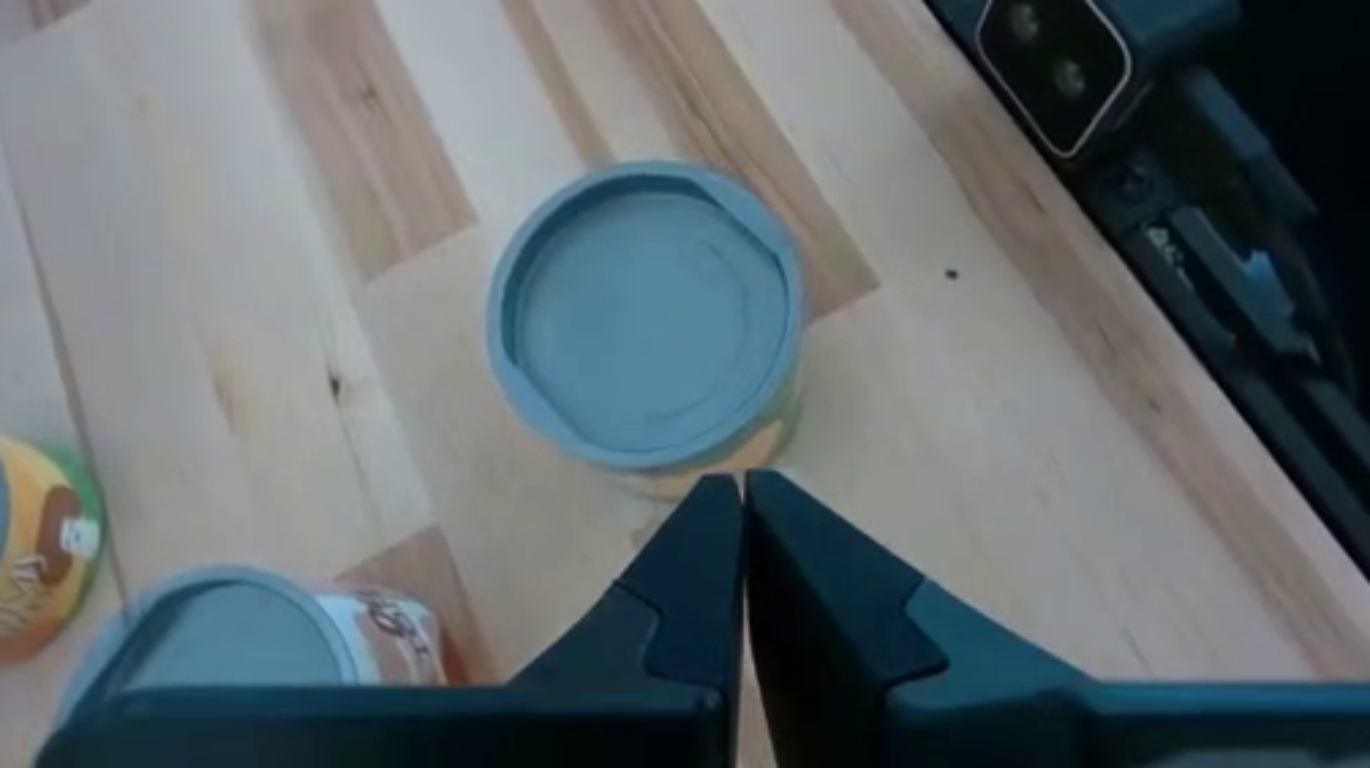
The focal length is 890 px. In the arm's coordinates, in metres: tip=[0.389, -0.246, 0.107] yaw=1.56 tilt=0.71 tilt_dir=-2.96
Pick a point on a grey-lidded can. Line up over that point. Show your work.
Grey-lidded can: at (649, 279)
Spot straight below the gripper: (771, 591)
Gap right in the image ~ -0.021 m
Gap up in the image ~ 0.059 m
Image right, in the arm's axes = (cos(yaw), sin(yaw)) = (cos(1.56), sin(1.56)) = (0.011, 1.000)
Image up, in the arm's axes = (-sin(yaw), cos(yaw)) = (-1.000, 0.011)
Move = gap right * image right + gap up * image up = -0.021 * (0.011, 1.000) + 0.059 * (-1.000, 0.011) = (-0.059, -0.020) m
New position = tip + move = (0.389, -0.246) + (-0.059, -0.020) = (0.330, -0.266) m
Distance to move = sqrt((-0.059)**2 + (-0.020)**2) = 0.062 m
Already lined up (within 0.02 m)? 0.062 >= 0.02, so no
